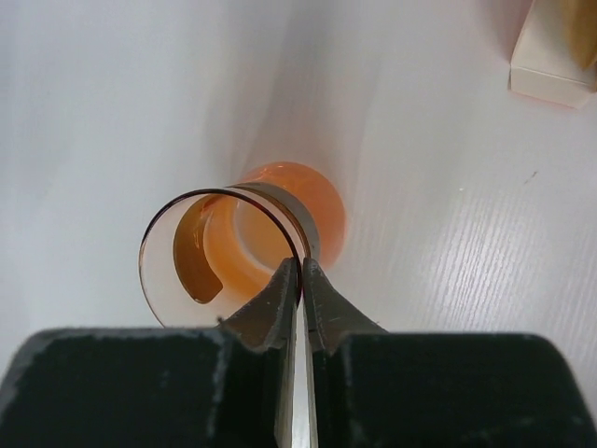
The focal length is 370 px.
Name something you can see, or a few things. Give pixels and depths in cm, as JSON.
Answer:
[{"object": "carafe", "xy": [252, 233], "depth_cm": 24.7}]

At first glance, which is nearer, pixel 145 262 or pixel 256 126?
pixel 145 262

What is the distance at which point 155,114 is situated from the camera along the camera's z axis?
29.1 centimetres

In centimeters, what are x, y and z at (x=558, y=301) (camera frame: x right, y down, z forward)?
(17.2, 5.2, 23.8)

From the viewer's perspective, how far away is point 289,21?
0.258m

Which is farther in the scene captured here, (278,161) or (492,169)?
(278,161)

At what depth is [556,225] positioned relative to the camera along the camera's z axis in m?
0.233

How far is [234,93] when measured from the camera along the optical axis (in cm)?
27.4

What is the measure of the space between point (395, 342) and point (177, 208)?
155 millimetres

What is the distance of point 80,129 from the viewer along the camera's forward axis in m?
0.309

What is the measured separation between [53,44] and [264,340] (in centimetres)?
35.2

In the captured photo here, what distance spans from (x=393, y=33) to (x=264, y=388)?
25.4cm

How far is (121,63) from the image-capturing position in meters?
0.293

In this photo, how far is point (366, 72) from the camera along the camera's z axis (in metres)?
0.250

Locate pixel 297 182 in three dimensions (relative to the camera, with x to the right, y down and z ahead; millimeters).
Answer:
(-1, -29, 262)

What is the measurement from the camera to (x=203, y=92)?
0.917ft

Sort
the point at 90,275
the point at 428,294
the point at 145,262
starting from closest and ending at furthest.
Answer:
the point at 145,262 → the point at 428,294 → the point at 90,275

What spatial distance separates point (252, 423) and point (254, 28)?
0.904ft
